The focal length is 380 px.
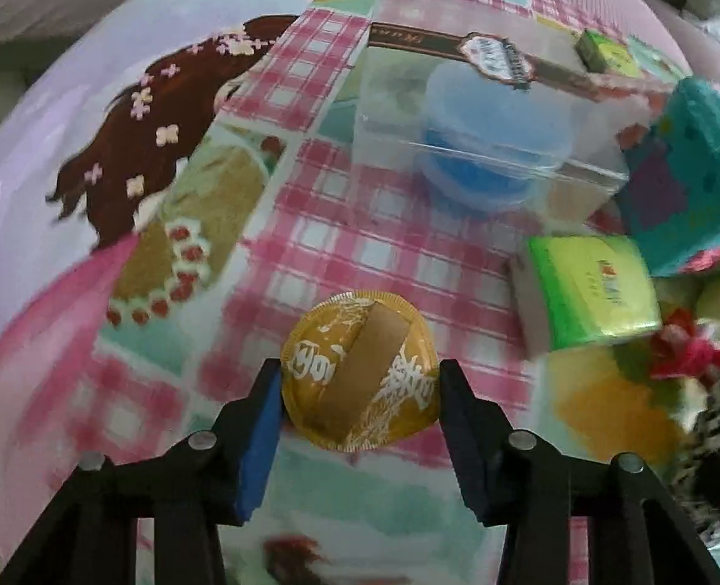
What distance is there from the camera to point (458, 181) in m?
0.130

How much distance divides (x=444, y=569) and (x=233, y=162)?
18.9cm

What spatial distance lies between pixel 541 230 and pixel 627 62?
0.211 m

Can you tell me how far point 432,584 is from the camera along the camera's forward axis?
0.340ft

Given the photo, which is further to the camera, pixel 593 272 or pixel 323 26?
pixel 323 26

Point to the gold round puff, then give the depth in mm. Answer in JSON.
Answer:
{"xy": [358, 370], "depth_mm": 110}

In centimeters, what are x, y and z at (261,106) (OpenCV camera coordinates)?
(-5.0, -9.5, 17.3)

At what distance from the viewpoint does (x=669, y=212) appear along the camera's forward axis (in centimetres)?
13.3

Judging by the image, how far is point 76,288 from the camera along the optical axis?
13.0cm

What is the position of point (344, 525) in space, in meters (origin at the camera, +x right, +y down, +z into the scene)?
(-0.005, 0.079, 0.112)

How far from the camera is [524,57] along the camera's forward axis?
11.7cm

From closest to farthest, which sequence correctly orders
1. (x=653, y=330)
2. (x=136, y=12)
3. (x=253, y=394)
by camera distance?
(x=253, y=394) < (x=653, y=330) < (x=136, y=12)

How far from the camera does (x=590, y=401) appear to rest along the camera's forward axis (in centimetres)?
13.6

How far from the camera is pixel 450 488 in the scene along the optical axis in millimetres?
120

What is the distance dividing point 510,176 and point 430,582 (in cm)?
14.8

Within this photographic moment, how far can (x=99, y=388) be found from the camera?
0.119 meters
